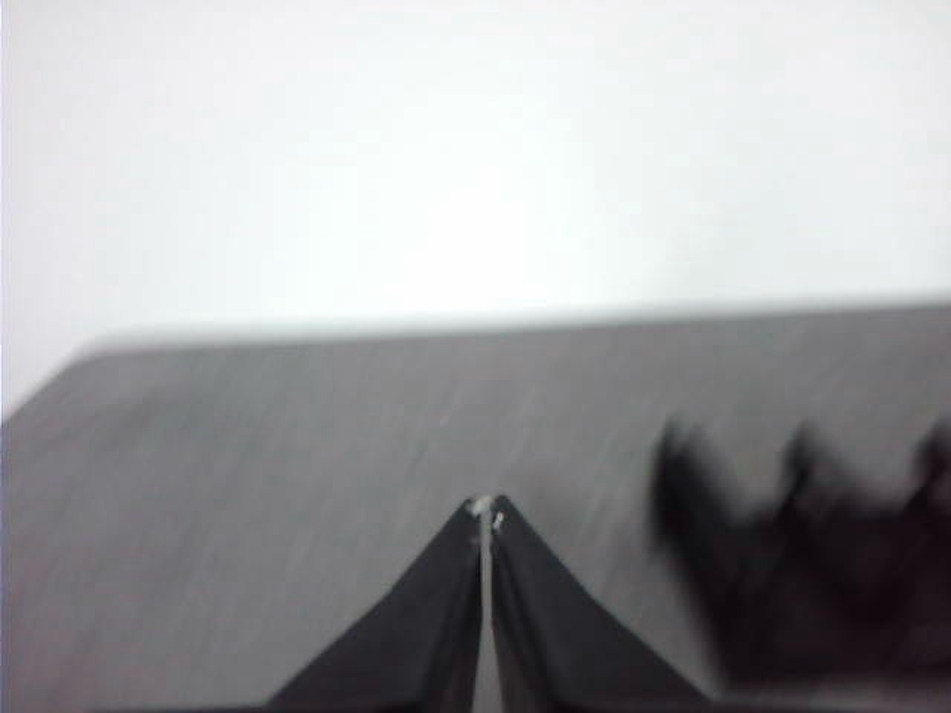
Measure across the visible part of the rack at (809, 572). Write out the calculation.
True span ≈ 12.9 cm
Opposite edges: (799, 432), (801, 681)
Span in pixels = √((801 - 799)² + (681 - 432)²) = 249 px
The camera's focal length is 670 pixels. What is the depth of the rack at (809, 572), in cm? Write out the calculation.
Depth = focal length · true span / span in pixels = 670 · 12.9 / 249 = 34.7 cm
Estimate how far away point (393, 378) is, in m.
0.62
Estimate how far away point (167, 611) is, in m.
0.37
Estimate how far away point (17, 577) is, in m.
0.39
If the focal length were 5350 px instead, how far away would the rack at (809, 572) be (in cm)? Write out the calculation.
Depth = focal length · true span / span in pixels = 5350 · 12.9 / 249 = 277.2 cm
